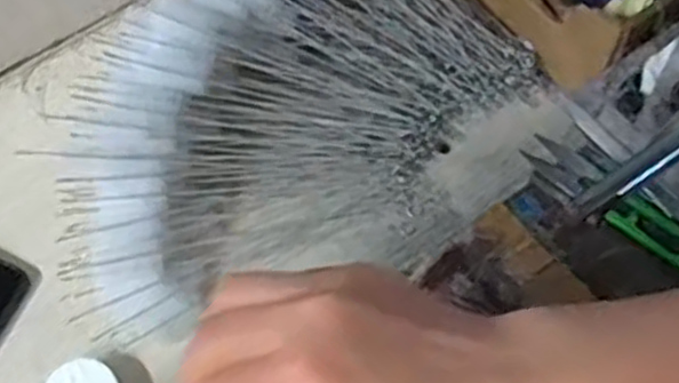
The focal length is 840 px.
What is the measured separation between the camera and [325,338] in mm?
265

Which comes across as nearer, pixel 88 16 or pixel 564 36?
pixel 564 36

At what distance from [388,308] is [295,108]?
293 mm

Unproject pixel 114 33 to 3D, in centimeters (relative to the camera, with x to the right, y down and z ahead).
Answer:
(-14.2, -10.0, 52.4)

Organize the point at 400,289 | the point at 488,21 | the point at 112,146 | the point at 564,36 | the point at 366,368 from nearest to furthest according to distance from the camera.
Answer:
the point at 366,368, the point at 400,289, the point at 112,146, the point at 564,36, the point at 488,21

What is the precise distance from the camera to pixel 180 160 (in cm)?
51.0

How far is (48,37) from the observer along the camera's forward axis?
0.615 m

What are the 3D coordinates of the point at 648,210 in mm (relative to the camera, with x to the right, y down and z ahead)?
(178, 11, 497)

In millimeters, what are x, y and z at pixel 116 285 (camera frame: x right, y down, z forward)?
(-136, 57, 501)

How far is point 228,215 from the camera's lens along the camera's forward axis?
53.2 centimetres

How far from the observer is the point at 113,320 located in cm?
50.5

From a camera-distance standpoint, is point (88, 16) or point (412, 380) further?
point (88, 16)

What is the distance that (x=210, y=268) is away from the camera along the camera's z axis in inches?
20.63

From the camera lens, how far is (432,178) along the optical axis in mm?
568

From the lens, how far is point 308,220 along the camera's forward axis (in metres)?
0.542

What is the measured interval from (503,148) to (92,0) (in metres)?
0.320

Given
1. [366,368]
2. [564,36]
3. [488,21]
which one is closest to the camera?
[366,368]

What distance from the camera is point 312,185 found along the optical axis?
0.547m

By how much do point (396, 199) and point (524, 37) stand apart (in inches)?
5.90

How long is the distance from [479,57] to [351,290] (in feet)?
1.082

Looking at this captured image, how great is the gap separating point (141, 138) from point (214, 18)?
0.330 feet

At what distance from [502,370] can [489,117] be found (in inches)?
13.15
